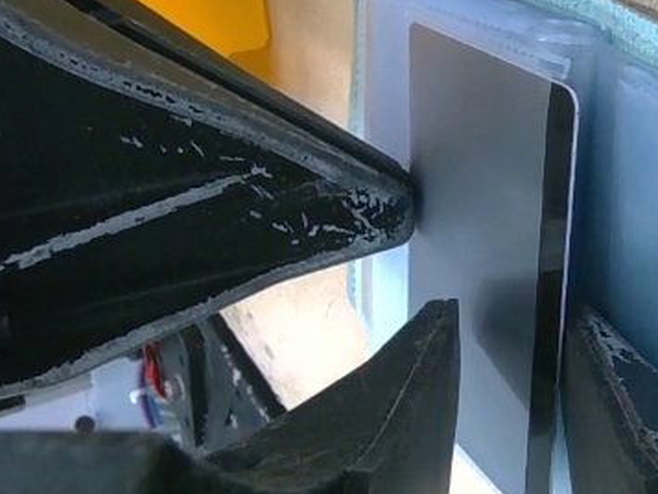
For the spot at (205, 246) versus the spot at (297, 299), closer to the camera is the spot at (205, 246).
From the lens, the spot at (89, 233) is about 14.2 cm away.
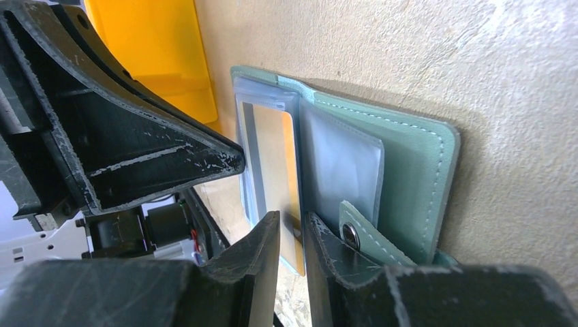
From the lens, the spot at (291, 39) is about 13.8 cm away.
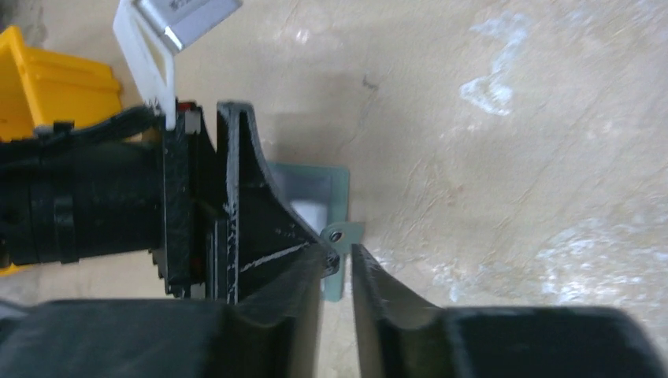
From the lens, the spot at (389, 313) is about 7.0 cm away.
